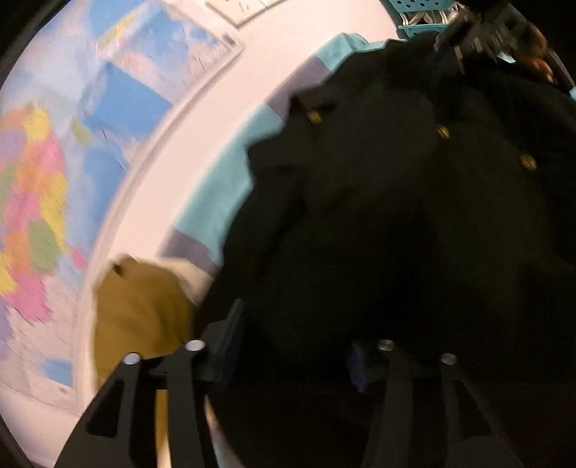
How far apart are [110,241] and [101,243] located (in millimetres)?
21

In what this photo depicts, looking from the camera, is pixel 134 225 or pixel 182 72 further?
pixel 134 225

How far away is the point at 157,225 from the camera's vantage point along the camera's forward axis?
0.330 metres

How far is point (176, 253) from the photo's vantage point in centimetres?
33.6

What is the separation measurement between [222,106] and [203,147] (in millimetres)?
68

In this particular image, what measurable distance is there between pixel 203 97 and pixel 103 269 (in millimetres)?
356

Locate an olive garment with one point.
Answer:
[140,306]

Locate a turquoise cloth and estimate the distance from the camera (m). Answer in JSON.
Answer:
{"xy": [215, 201], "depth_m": 0.344}

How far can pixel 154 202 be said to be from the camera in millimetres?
306

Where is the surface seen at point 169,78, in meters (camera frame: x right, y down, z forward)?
(-0.162, -0.227, 0.204)

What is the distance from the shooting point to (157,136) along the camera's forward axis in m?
0.249

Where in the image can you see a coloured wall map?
[39,179]

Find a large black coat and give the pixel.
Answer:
[396,215]

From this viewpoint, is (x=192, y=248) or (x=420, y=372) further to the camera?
(x=192, y=248)

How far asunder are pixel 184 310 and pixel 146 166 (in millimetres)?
220

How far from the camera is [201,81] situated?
22.7 cm

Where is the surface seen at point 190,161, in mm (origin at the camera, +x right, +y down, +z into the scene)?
(-148, -128, 297)

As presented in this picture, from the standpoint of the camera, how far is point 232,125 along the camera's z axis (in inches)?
11.43

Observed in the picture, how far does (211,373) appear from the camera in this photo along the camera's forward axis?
0.225 feet

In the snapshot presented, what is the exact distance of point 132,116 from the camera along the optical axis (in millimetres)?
210

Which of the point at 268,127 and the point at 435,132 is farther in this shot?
the point at 268,127

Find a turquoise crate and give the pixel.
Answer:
(417, 7)
